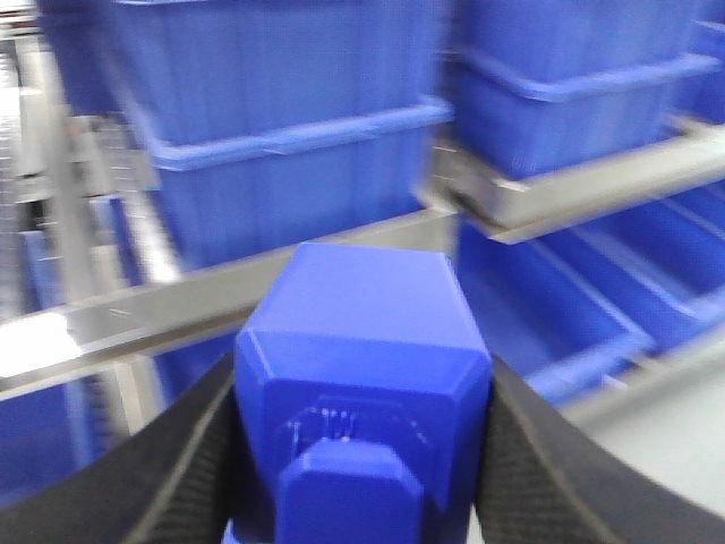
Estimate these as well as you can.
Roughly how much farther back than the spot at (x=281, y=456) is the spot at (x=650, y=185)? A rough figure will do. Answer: Approximately 99 cm.
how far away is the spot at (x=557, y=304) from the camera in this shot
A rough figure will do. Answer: Approximately 138 cm.
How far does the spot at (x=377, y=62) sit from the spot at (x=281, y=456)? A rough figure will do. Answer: Approximately 62 cm.
